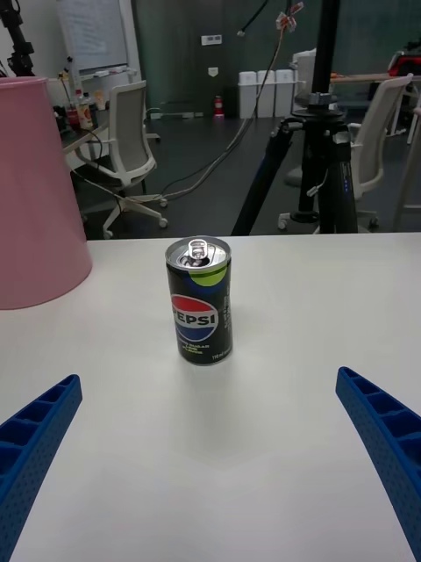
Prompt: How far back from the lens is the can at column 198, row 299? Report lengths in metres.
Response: I'd say 0.266 metres.

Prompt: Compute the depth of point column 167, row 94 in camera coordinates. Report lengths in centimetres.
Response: Close to 629.3 centimetres.

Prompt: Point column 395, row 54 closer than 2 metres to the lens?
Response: no

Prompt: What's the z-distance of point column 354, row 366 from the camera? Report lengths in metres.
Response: 0.298 metres, roughly.

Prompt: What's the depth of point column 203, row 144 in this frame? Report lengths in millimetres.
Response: Depth: 4648 millimetres.

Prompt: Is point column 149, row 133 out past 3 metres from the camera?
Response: yes

